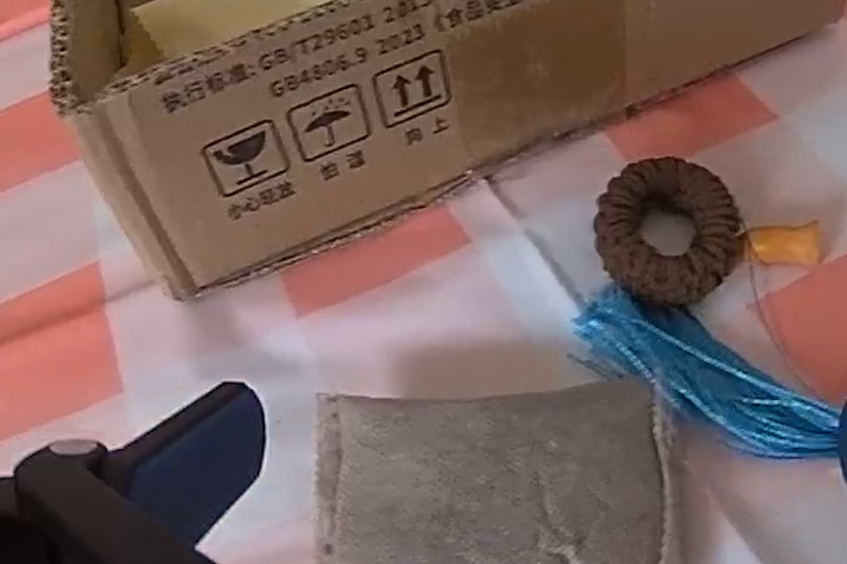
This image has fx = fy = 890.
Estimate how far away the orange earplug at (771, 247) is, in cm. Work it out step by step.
Real size ~ 2.3 cm
Opposite edges: (742, 250), (824, 243)
Size in pixels = sqrt((824 - 742)**2 + (250 - 243)**2) = 82 px
Distance = focal length * real size / size in pixels = 890 * 2.3 / 82 = 25.0 cm
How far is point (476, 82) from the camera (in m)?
0.25
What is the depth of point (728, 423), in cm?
20.5
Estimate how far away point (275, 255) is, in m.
0.25
